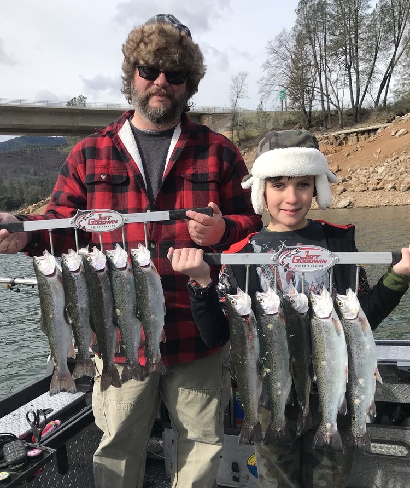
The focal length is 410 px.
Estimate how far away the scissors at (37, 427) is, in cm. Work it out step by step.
Edges: (28, 410), (39, 444)
Physical span parallel to the image plane ≈ 26.8 cm
Span in the image = √((39 − 28)² + (444 − 410)²) = 36 px
Distance = focal length × physical span ÷ span in the image = 410 × 26.8 ÷ 36 = 305.2 cm
